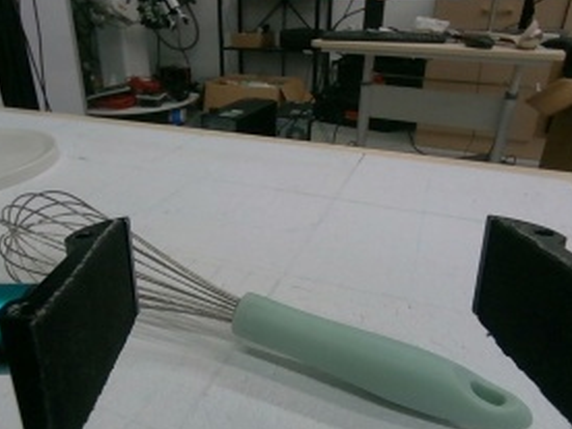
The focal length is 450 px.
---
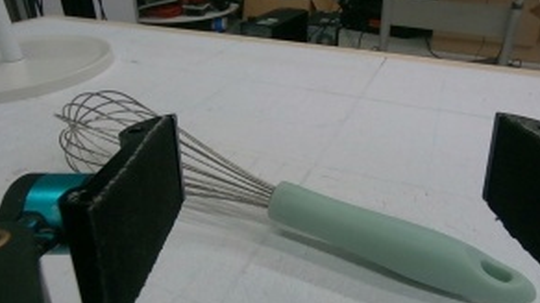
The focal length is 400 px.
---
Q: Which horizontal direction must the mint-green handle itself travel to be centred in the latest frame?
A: left
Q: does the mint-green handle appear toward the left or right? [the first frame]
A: right
